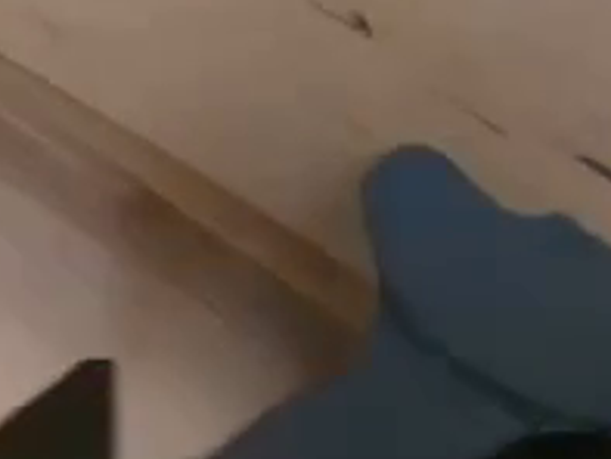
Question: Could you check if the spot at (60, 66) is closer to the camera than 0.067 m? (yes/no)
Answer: No.

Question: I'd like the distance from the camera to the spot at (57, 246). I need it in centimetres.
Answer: 10.4

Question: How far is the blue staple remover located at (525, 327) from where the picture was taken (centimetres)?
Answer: 9.2

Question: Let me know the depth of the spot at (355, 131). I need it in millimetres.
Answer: 96

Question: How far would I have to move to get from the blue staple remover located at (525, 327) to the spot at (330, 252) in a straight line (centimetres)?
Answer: 2.1

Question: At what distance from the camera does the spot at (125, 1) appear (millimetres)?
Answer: 90

